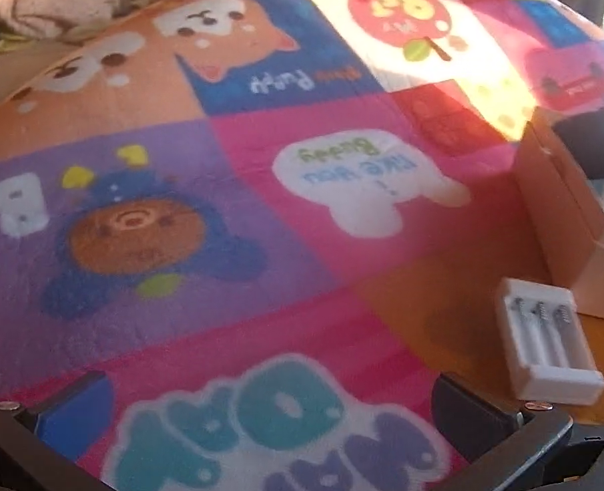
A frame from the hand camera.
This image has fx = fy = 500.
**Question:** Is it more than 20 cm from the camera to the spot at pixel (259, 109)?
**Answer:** yes

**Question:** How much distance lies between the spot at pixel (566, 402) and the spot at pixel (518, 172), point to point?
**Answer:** about 25.1 cm

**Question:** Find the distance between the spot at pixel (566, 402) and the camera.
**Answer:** about 22.4 cm

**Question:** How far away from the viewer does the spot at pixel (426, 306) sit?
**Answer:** about 27.8 cm

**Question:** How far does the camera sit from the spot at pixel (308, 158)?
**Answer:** about 40.7 cm

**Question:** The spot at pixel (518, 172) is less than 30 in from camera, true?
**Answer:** yes

